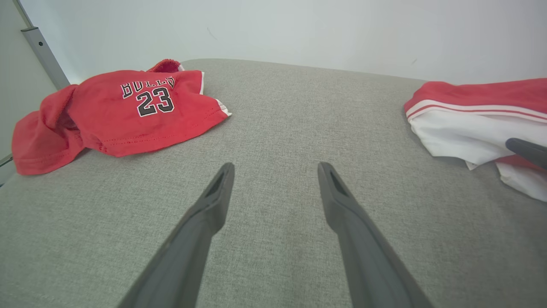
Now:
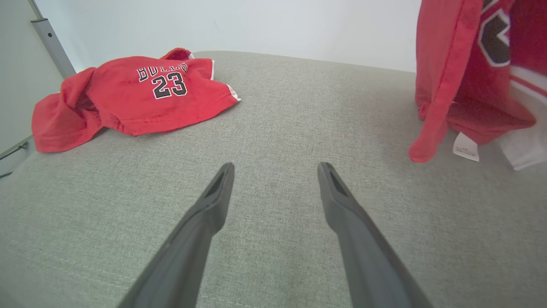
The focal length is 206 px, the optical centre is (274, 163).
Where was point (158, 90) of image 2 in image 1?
[142, 108]
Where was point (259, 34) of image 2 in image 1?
[254, 40]
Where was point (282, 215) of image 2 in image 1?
[273, 245]
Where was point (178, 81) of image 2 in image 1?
[165, 97]
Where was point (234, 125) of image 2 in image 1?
[224, 143]
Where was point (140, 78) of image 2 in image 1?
[124, 95]
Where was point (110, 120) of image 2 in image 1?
[91, 141]
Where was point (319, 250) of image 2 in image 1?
[313, 285]
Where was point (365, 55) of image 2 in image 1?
[362, 60]
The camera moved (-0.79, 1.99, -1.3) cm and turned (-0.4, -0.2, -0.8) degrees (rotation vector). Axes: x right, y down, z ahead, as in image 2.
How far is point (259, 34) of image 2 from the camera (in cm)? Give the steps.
Match in image 1: (254, 40)
Lens distortion: small
Corrected for the turn = (254, 40) rotated by (0.4, 0.2, 0.8) degrees = (256, 38)
Disparity in y = 38 - 34 = 4 px, too small to triangulate
Estimated depth ≈ 61.6 cm
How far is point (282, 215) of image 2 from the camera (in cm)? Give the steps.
Match in image 1: (273, 245)
Lens distortion: small
Corrected for the turn = (273, 245) rotated by (0.4, 0.2, 0.8) degrees = (273, 243)
Disparity in y = 243 - 215 = 28 px
Pixels from centre = 243 - 163 = 80 px
Depth = (focal length · move down - pixels from centre · move ahead) / disparity = (206 · 1.99 - 80 · (-1.3)) / 28 = (409.94 - (-104)) / 28 = 513.94 / 28 = 18.4 cm
